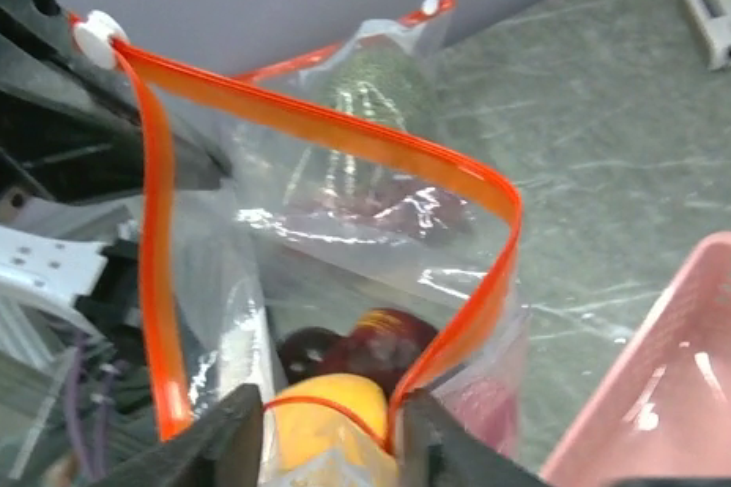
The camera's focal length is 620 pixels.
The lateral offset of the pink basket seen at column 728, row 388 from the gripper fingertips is 26.2 centimeters to the right.
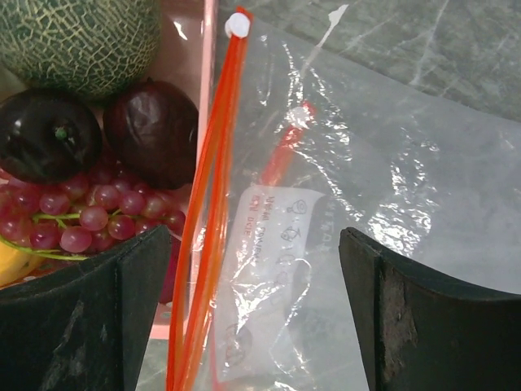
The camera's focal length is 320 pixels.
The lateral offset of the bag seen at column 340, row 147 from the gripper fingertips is 7.1 centimeters to the right.
